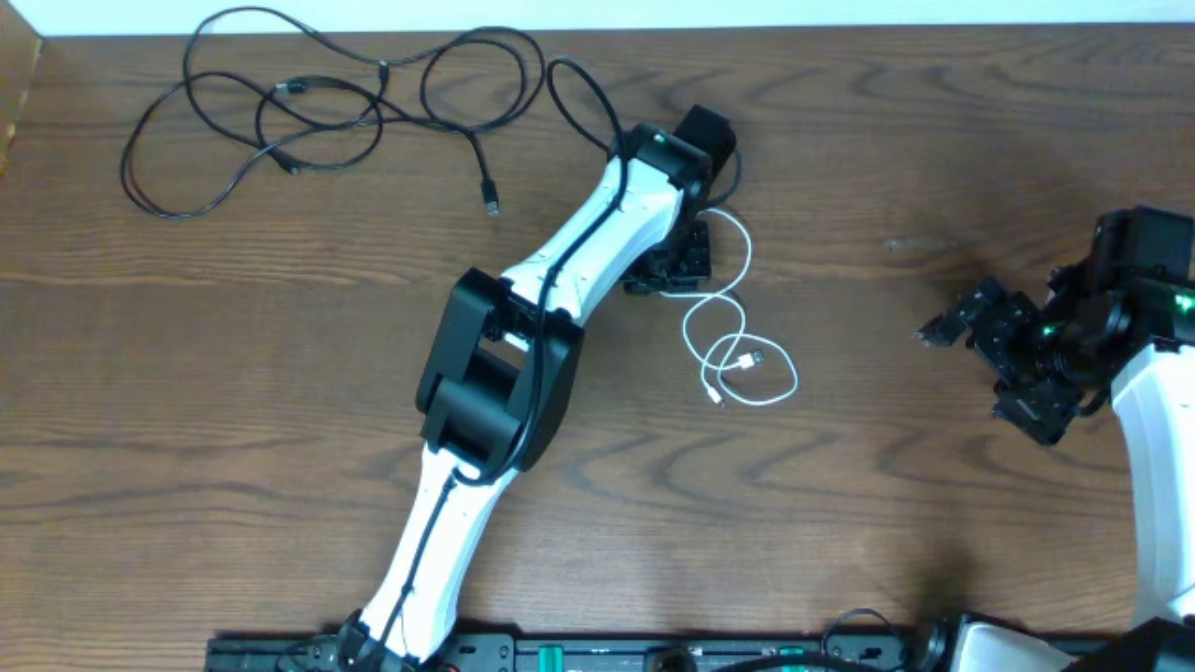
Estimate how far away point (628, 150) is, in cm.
67.4
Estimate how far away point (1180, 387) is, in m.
0.485
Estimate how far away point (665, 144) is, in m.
0.686
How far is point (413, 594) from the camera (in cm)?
65.0
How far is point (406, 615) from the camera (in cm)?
65.9
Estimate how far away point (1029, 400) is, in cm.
69.0
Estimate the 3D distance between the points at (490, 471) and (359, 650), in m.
0.219
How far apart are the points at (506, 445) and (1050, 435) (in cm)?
46.2
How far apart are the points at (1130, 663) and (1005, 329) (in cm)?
33.2
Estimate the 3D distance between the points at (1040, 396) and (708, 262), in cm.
31.9
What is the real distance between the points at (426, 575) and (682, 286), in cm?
38.5
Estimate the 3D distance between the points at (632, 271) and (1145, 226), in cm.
43.3
